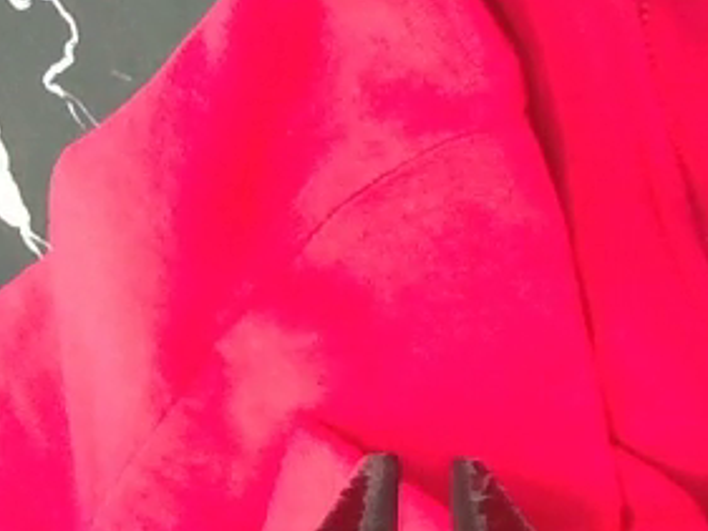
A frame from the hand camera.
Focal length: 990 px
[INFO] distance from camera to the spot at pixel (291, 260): 0.223 m.
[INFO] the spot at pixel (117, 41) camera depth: 0.255 m.
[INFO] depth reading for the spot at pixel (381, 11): 0.210 m.
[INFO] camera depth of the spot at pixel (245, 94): 0.223 m.
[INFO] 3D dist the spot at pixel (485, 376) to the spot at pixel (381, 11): 0.079 m.
